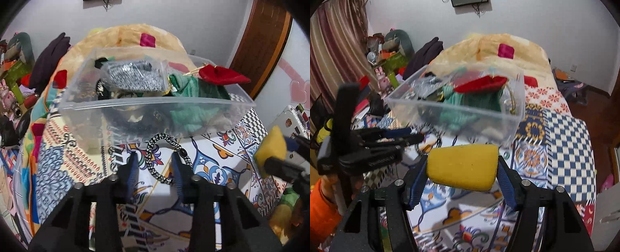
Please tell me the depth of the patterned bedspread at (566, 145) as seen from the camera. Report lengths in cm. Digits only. 18.3
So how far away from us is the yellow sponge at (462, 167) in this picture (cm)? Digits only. 9.4
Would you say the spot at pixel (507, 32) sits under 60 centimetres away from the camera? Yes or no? no
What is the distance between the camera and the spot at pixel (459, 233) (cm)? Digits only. 12.0
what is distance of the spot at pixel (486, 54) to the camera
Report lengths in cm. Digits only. 57.8
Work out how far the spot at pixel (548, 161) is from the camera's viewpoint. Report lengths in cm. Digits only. 17.2
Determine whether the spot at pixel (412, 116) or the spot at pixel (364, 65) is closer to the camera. spot at pixel (412, 116)
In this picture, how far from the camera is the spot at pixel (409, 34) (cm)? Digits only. 129.0
